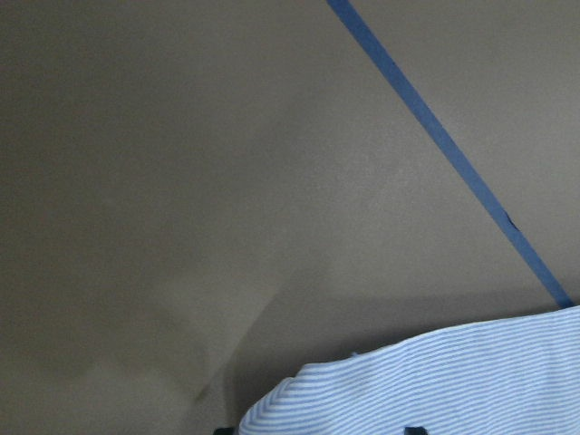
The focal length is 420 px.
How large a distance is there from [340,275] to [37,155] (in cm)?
14.6

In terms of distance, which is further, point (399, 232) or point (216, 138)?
point (399, 232)

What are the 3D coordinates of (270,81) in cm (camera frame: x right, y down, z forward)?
(-0.9, -6.5, 19.9)

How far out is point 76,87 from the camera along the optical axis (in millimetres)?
171

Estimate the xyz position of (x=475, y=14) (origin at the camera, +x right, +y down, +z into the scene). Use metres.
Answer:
(0.105, -0.117, 0.239)

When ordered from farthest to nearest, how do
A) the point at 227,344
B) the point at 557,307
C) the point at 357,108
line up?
the point at 557,307 → the point at 357,108 → the point at 227,344

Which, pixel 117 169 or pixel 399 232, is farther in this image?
pixel 399 232

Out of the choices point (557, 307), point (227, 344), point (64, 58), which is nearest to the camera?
point (64, 58)

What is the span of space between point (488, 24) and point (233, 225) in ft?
0.620

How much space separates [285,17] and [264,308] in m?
0.139

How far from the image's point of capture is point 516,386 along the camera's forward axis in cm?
25.0

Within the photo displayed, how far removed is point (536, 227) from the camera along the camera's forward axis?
0.265 m

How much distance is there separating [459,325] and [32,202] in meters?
0.218

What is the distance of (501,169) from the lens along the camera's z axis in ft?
0.828

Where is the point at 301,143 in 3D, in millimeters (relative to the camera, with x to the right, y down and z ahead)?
(5, -37, 206)

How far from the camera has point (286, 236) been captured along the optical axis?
20.5 cm

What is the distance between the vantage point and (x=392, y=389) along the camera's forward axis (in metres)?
0.214

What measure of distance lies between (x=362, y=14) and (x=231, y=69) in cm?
7.4

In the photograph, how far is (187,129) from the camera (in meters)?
0.186

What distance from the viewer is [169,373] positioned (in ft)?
0.613

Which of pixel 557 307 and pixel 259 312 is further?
pixel 557 307

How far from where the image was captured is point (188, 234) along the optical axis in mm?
188

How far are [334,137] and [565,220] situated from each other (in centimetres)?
17.5
